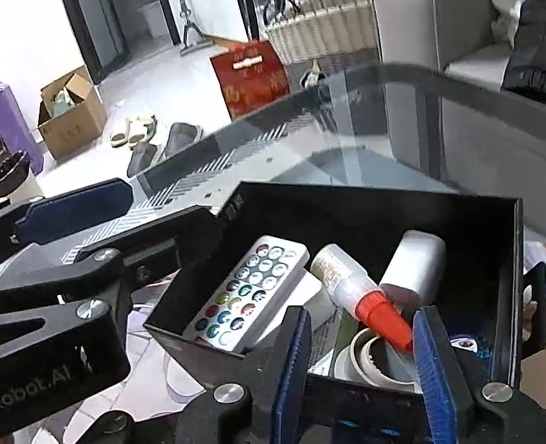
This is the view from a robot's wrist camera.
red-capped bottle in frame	Yes.
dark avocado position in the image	Dark avocado not found.
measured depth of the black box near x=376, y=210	9.0 in.
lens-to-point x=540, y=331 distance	5.4 in.
